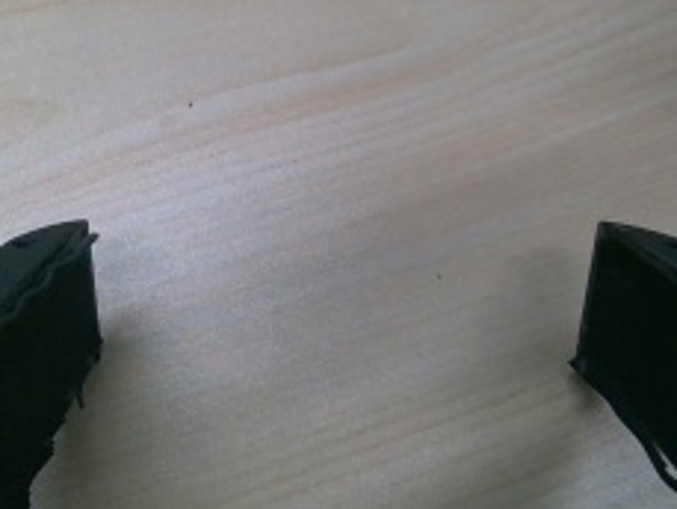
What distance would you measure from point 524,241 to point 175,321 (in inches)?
2.61

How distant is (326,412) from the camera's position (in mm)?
108

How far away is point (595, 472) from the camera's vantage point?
10.8cm

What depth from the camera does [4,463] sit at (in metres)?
0.065

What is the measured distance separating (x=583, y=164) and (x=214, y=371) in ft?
0.273

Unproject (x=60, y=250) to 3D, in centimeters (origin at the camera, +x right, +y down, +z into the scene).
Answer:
(-3.7, -0.1, 8.2)

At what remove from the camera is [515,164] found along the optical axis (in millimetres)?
131

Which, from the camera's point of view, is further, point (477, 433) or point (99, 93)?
point (99, 93)

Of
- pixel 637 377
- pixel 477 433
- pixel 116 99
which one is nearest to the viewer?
pixel 637 377

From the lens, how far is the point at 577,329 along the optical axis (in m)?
0.117

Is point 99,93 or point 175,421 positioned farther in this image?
point 99,93

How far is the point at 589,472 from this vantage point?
0.353 feet

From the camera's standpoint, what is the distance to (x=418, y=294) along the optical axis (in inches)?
4.65

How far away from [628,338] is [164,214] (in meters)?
0.080

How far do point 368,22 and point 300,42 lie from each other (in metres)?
0.017

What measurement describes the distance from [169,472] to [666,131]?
11.8 cm

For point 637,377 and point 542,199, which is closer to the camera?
point 637,377

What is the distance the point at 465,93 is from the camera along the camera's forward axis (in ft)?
0.451

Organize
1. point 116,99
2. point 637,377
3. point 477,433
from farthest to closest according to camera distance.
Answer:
point 116,99
point 477,433
point 637,377

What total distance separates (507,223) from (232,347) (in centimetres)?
5.7

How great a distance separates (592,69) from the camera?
5.62 inches

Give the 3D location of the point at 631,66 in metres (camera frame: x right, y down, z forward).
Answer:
(0.064, -0.041, 0.144)

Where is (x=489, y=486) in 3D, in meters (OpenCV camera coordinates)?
(0.024, 0.037, 0.105)
